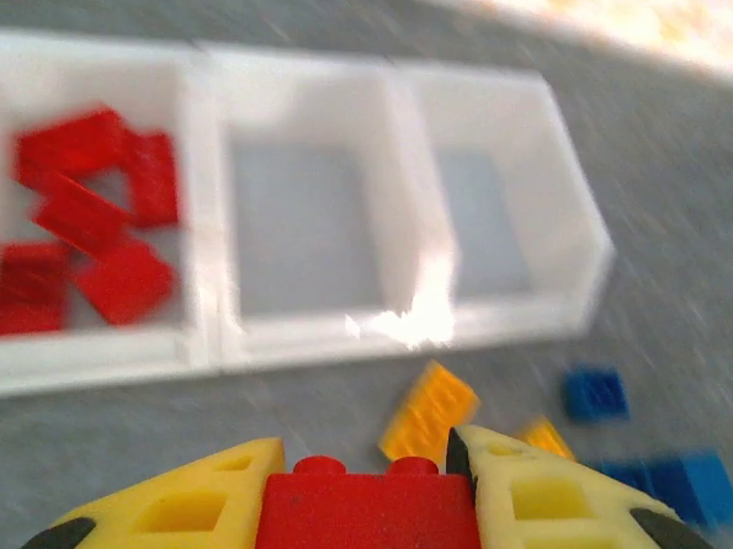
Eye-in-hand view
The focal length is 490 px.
### How far off is the point at (128, 188) from whoever took this picture?
A: 9.3 cm B: 30.3 cm C: 5.1 cm D: 16.7 cm
B: 30.3 cm

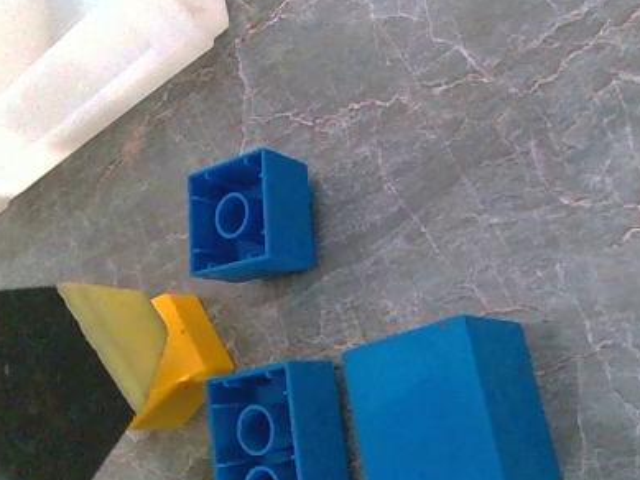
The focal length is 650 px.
### How far off is the point at (101, 385) from whoever took this picture?
A: 9.7 cm B: 15.3 cm
B: 15.3 cm

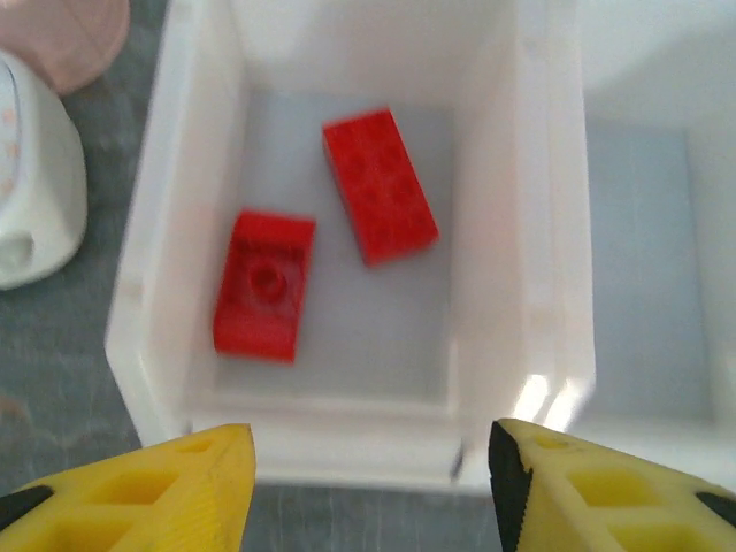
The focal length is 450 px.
### How far off is the point at (208, 116) from whoever took this picture?
A: 15.4 cm B: 25.7 cm C: 42.9 cm
A: 15.4 cm

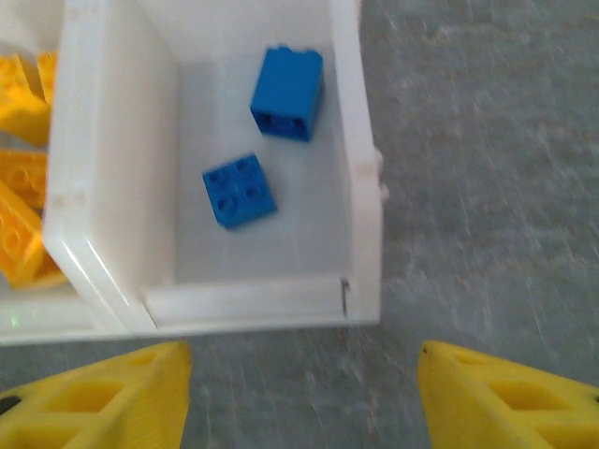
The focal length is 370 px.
### How far off is the point at (103, 234) from whoever took this picture?
A: 26.6 cm B: 14.7 cm C: 4.5 cm D: 8.1 cm
B: 14.7 cm

